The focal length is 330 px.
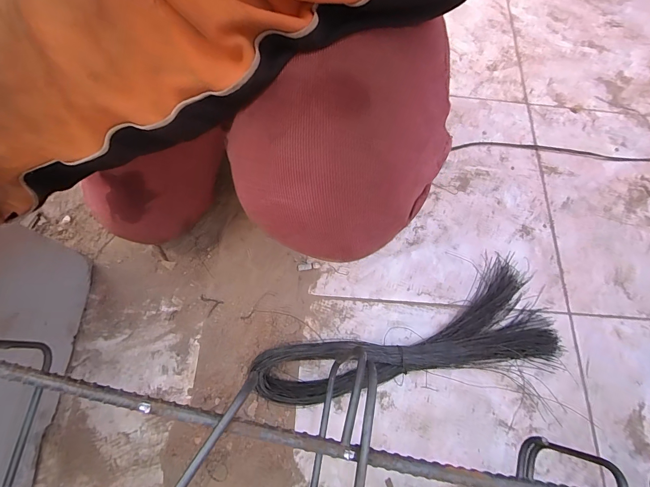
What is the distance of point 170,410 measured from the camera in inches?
9.17

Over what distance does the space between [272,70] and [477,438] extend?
487 millimetres

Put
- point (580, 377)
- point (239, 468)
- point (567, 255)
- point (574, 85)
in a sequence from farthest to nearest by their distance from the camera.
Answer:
point (574, 85) > point (567, 255) > point (580, 377) > point (239, 468)

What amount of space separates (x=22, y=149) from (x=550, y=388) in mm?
587

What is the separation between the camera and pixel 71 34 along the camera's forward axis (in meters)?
0.148

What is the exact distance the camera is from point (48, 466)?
389 mm

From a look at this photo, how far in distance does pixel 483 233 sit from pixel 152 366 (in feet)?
1.729

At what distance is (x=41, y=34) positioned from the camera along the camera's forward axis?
0.485 ft

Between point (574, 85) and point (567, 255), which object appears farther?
point (574, 85)

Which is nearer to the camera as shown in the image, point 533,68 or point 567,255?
point 567,255

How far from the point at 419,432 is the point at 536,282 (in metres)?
0.286

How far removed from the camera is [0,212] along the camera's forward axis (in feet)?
0.676

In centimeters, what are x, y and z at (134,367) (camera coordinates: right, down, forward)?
(-25.0, 16.3, 42.9)

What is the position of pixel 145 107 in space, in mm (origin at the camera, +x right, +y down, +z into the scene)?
(-92, -70, 168)

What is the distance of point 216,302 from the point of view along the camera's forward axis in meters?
0.462

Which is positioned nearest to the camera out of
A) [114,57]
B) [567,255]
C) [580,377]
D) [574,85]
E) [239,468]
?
[114,57]

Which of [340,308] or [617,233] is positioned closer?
[340,308]

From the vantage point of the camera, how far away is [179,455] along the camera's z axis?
40.1 centimetres

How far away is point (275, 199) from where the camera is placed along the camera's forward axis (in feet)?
0.526

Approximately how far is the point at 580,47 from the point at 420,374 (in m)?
0.799

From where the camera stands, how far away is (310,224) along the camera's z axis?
16.5 cm

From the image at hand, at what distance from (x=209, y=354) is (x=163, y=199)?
0.703ft

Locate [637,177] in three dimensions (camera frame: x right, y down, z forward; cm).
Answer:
(58.0, -12.2, 60.7)
